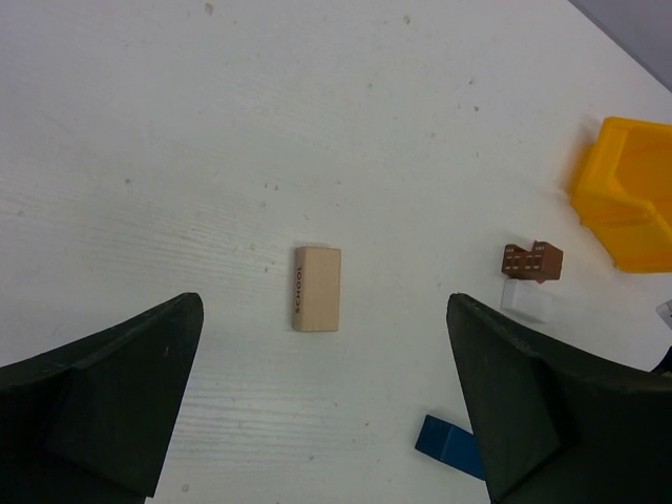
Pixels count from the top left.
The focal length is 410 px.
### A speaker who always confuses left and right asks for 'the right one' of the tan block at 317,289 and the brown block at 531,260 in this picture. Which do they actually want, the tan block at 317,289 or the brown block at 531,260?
the tan block

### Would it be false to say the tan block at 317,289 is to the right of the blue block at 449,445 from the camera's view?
yes

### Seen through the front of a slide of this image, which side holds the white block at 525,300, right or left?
right

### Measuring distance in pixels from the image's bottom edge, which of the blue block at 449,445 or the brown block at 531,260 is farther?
the brown block

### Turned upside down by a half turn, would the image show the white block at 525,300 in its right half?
no

